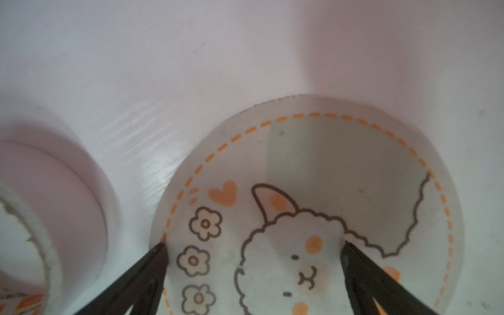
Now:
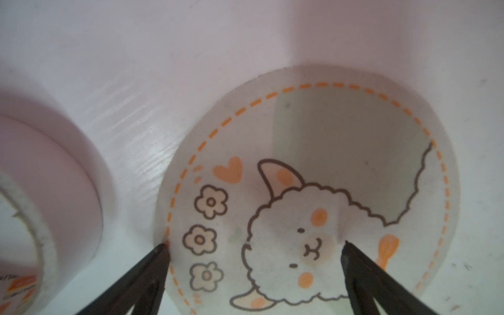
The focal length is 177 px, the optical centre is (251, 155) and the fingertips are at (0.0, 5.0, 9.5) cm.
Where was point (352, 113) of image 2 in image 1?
[346, 142]
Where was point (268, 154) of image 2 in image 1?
[262, 179]
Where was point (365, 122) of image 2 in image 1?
[358, 151]
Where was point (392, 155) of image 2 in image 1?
[387, 185]
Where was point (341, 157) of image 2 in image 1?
[335, 184]
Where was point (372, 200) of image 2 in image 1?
[368, 229]
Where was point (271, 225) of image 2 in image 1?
[264, 250]
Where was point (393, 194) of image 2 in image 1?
[391, 224]
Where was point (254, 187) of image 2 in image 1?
[248, 211]
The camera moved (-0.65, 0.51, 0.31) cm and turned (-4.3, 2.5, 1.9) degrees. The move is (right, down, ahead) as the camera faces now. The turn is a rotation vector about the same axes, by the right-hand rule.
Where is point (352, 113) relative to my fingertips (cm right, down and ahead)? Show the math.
In image 1: (346, 142)
Lens distortion: small
Corrected for the turn = (346, 142) rotated by (4.3, -2.5, -1.9) degrees = (336, 126)
Disparity in x = 336 - 352 = -16 px
Pixels from centre = 336 - 251 = 85 px
Depth = (focal length * move right - pixels from centre * move ahead) / disparity = (177 * (-0.65) - 85 * 0.31) / (-16) = (-115.05 - 26.35) / (-16) = -141.4 / (-16) = 8.8 cm
Right of the camera = (x - centre x) * depth / focal length = (352 - 251) * 8.8 / 177 = 5.0 cm
Down from the camera = (y - centre y) * depth / focal length = (113 - 155) * 8.8 / 177 = -2.1 cm
From the fingertips = (right, down, depth) - fingertips = (5.0, -2.1, 8.8) - (0.0, 5.0, 9.5) = (5.0, -7.1, -0.7) cm
Is that point where the fingertips would close? no
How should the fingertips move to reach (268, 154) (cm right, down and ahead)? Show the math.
In image 1: (262, 179)
Lens distortion: small
Corrected for the turn = (262, 179) rotated by (4.3, -2.5, -1.9) degrees = (255, 165)
Disparity in x = 255 - 268 = -13 px
Pixels from centre = 255 - 251 = 4 px
Depth = (focal length * move right - pixels from centre * move ahead) / disparity = (177 * (-0.65) - 4 * 0.31) / (-13) = (-115.05 - 1.24) / (-13) = -116.29 / (-13) = 8.9 cm
Right of the camera = (x - centre x) * depth / focal length = (268 - 251) * 8.9 / 177 = 0.9 cm
Down from the camera = (y - centre y) * depth / focal length = (154 - 155) * 8.9 / 177 = -0.1 cm
From the fingertips = (right, down, depth) - fingertips = (0.9, -0.1, 8.9) - (0.0, 5.0, 9.5) = (0.9, -5.1, -0.6) cm
Is that point where the fingertips would close? no
